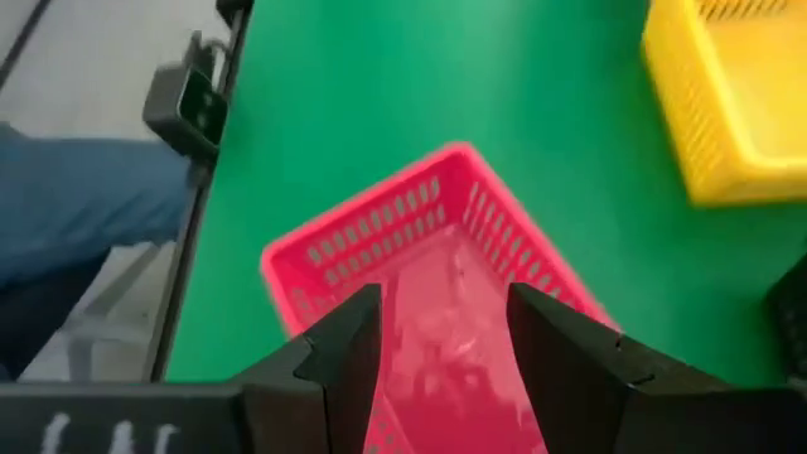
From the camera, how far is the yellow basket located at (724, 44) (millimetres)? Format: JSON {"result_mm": 254}
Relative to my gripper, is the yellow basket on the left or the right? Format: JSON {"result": "right"}
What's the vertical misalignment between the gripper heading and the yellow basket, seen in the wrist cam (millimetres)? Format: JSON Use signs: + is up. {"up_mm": 75}
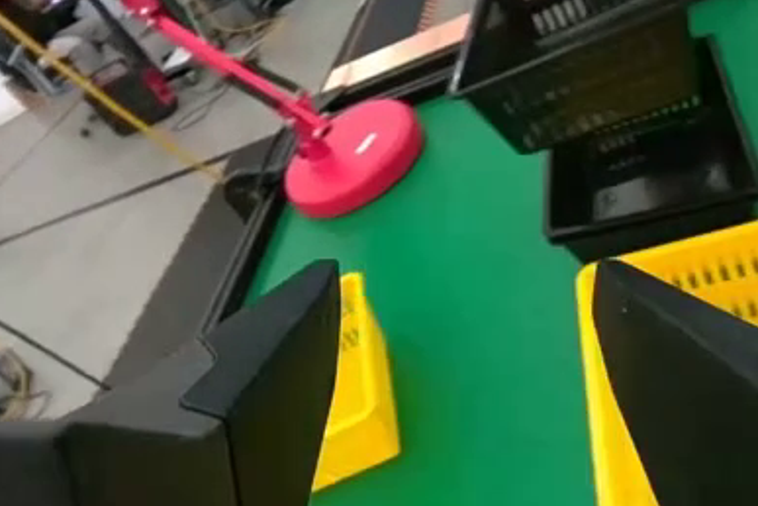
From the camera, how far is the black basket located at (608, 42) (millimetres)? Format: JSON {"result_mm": 269}
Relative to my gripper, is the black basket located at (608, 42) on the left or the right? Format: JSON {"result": "right"}
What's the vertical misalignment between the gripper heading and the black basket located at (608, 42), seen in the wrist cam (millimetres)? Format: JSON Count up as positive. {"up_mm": 21}
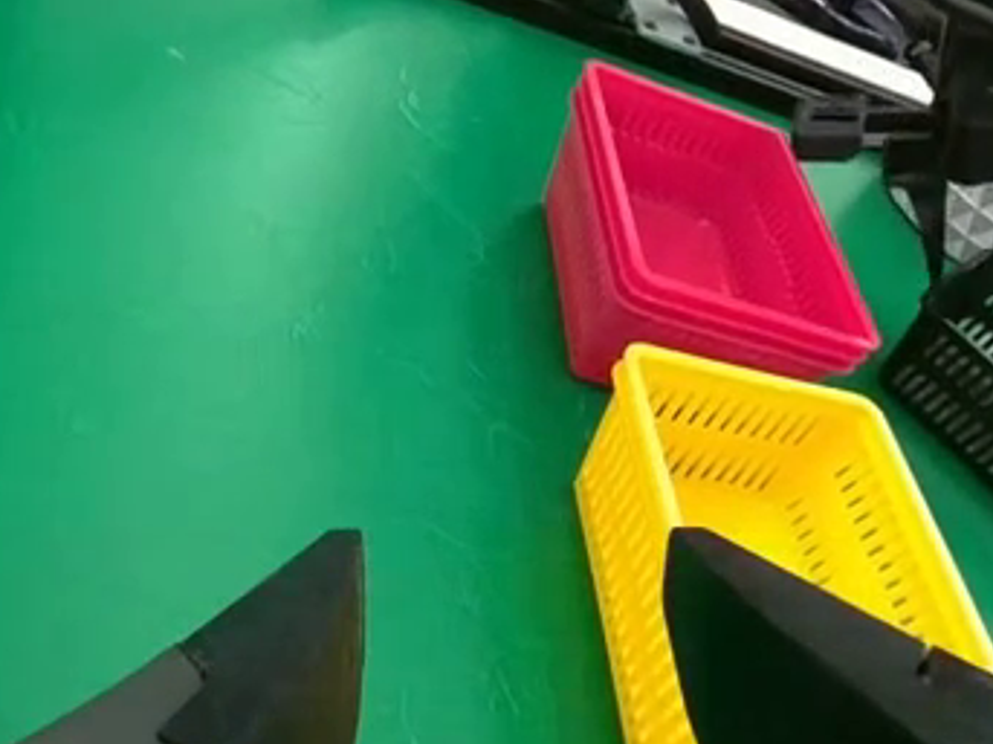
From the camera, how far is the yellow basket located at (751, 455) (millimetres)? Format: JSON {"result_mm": 353}
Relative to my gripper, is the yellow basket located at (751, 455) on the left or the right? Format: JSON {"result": "right"}
